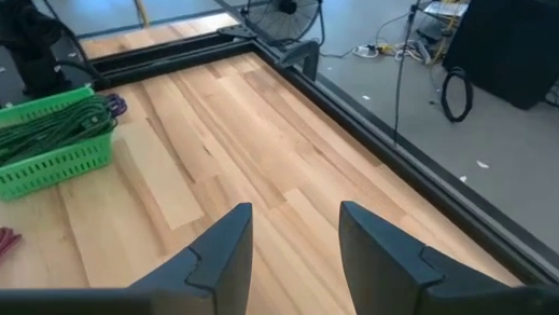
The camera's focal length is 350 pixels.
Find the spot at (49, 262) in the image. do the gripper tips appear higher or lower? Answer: higher
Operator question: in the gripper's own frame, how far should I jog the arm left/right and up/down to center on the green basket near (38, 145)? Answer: 27.4 cm to the left, 7.4 cm down
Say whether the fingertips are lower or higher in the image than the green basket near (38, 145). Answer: lower
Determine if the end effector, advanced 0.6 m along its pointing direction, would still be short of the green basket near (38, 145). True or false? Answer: false
